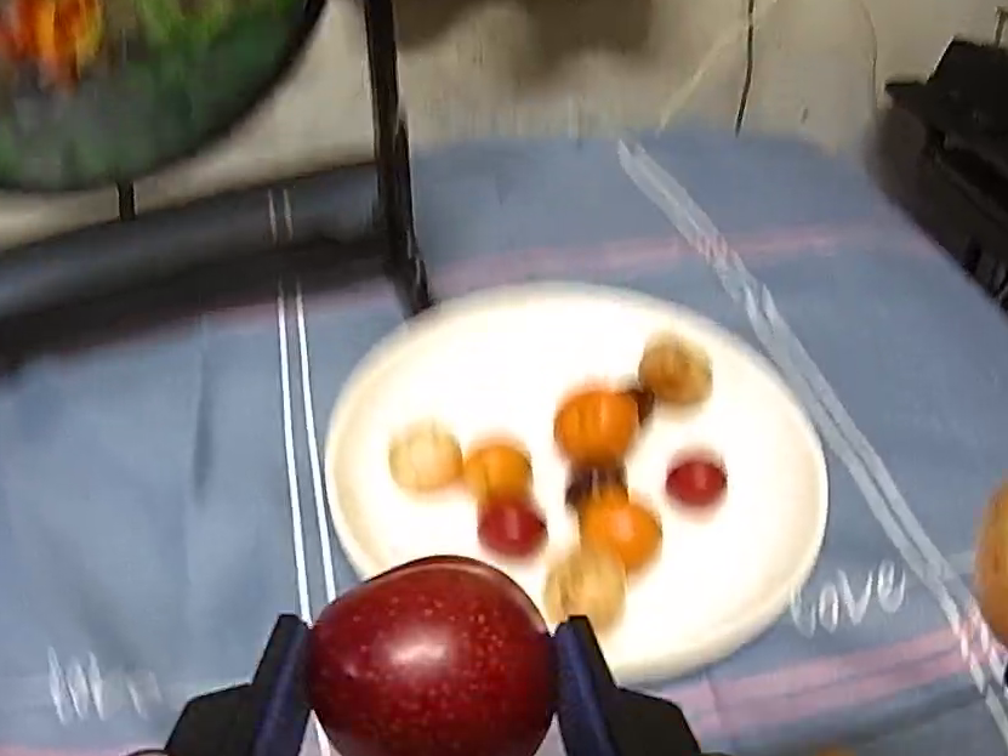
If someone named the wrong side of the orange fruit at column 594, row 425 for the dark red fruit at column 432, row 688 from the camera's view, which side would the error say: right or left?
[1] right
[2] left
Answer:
1
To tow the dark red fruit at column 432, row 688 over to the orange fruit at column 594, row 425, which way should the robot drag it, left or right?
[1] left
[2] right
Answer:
2
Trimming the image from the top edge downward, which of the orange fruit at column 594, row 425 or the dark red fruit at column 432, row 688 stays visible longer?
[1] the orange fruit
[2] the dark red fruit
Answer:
2
